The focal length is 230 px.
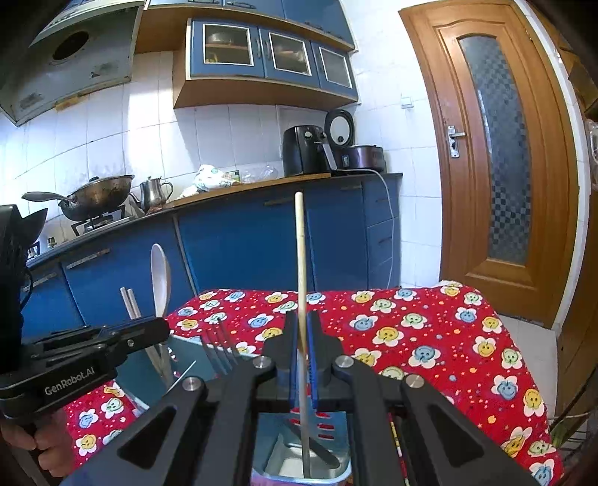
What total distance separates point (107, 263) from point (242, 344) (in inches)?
18.57

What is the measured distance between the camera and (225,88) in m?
0.814

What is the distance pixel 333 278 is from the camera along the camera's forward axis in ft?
3.367

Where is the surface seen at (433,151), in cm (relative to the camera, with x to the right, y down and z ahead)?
(75.2, -61.1, 102.6)

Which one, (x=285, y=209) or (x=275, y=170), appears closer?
(x=285, y=209)

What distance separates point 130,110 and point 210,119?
0.451 meters

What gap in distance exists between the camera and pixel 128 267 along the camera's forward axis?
0.496m

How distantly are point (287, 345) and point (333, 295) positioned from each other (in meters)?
0.312

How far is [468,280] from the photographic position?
3.474 feet

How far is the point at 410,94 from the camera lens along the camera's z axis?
97.1 centimetres

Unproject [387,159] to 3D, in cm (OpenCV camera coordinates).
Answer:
(55.4, -63.4, 127.7)

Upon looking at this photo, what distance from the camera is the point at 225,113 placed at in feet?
3.365

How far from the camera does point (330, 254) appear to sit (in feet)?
3.231

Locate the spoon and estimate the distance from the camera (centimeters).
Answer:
(161, 276), 15.3 centimeters

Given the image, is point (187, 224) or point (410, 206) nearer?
point (187, 224)

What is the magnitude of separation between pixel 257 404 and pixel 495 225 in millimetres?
1338

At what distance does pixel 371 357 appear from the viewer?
239 millimetres

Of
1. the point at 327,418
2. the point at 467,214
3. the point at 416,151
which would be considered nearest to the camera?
the point at 327,418

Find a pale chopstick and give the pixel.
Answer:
[301,261]
